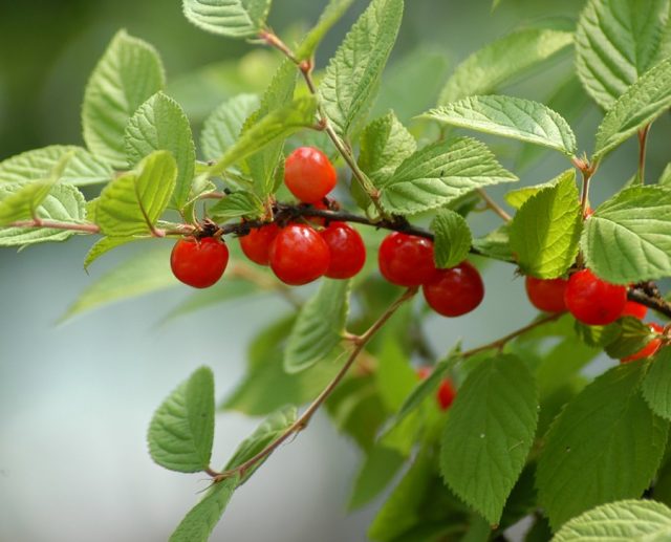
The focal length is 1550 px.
The range from the camera to the cluster of red cherries at (328, 247) is 32 centimeters.
The true width of the green leaf at (489, 433) is 2 centimeters.
Of the cluster of red cherries at (328, 247) and the green leaf at (489, 433), the bigger one in real life is the cluster of red cherries.
